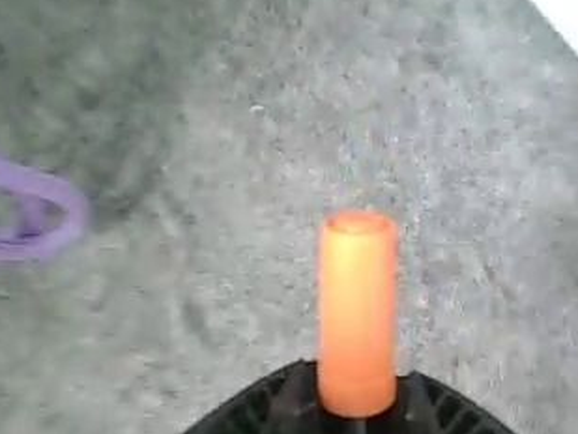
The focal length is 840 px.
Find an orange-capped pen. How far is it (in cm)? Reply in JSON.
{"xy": [356, 303], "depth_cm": 12.0}
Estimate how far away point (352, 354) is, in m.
0.122
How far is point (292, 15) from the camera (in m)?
0.216
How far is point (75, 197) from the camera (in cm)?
21.9
